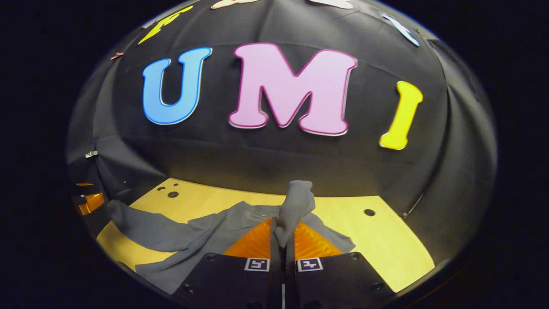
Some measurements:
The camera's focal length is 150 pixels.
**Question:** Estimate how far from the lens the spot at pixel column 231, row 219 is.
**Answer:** 16.4 inches

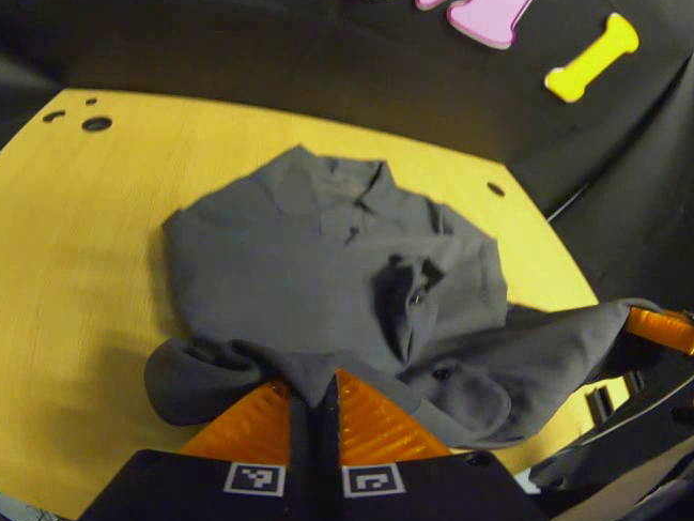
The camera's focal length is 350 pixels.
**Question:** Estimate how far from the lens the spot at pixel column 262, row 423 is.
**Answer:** 4.0 inches

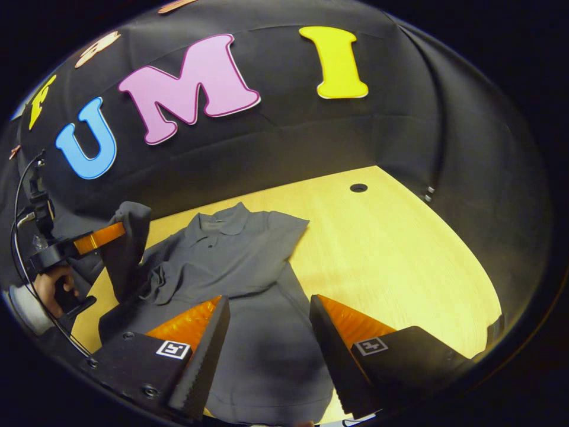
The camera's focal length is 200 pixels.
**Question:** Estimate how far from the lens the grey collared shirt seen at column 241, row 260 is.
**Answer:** 15.1 inches

